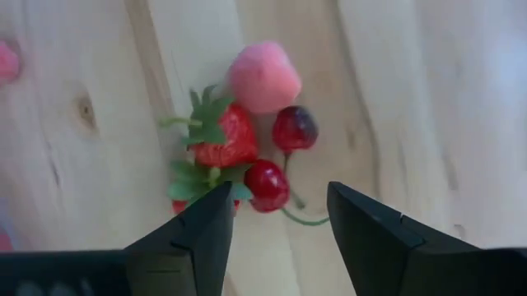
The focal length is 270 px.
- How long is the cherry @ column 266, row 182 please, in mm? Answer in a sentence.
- The object referred to as the cherry @ column 266, row 182 is roughly 25 mm long.
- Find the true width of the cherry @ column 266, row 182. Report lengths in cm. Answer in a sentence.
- The width of the cherry @ column 266, row 182 is 1.8 cm.
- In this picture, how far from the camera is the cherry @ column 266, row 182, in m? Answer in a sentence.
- In camera coordinates, the cherry @ column 266, row 182 has a depth of 0.125 m.
